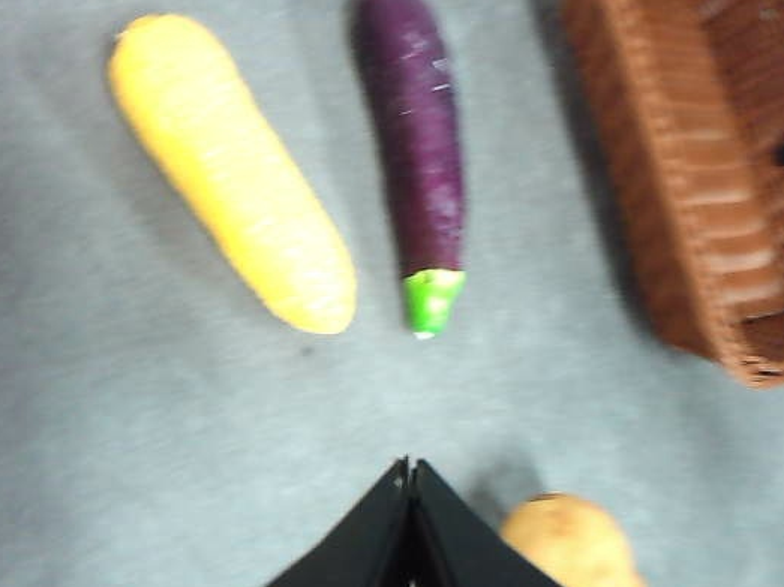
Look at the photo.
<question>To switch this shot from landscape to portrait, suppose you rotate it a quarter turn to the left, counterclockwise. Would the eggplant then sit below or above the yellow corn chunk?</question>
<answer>Above.</answer>
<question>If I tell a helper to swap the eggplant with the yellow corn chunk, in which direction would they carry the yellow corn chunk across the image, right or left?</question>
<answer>Right.</answer>
